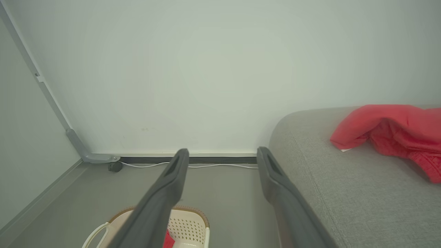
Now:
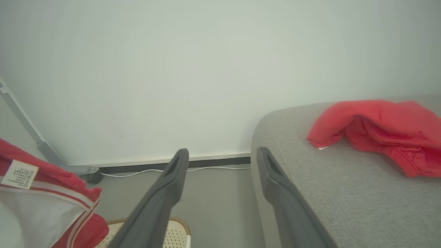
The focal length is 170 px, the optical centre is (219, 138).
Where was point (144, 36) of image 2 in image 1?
[172, 34]
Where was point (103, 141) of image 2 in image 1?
[126, 132]
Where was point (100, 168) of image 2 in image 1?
[121, 157]
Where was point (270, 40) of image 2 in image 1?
[295, 41]
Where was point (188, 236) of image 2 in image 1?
[207, 228]
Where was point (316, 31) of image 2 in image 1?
[343, 33]
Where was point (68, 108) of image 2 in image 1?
[96, 99]
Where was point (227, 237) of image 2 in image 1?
[239, 232]
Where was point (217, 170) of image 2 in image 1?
[232, 167]
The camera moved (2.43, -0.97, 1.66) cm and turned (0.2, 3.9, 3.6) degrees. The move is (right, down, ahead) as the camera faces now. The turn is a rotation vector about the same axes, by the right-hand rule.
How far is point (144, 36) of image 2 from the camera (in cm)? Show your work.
In image 1: (172, 34)
Lens distortion: small
Corrected for the turn = (172, 34) rotated by (-0.2, -3.9, -3.6) degrees = (153, 36)
Shift in x = 153 - 144 = 9 px, too small to triangulate
Estimated depth ≈ 56.2 cm
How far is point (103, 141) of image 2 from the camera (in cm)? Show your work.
In image 1: (126, 132)
Lens distortion: small
Corrected for the turn = (126, 132) rotated by (-0.2, -3.9, -3.6) degrees = (110, 139)
Shift in x = 110 - 103 = 7 px, too small to triangulate
Estimated depth ≈ 80.2 cm
